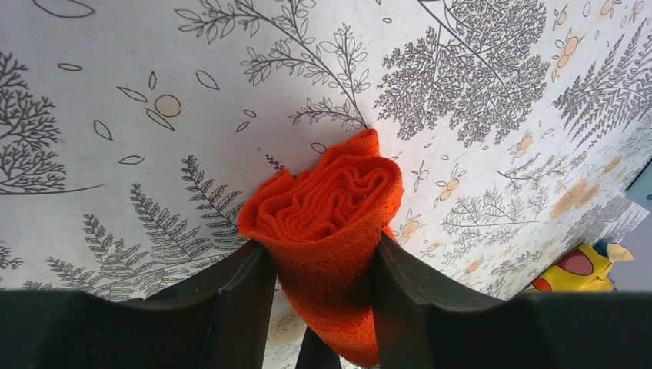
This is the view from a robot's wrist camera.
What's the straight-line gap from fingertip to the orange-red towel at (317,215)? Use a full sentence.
Measured at the fingertips, my distance to the orange-red towel at (317,215) is 0.9in.
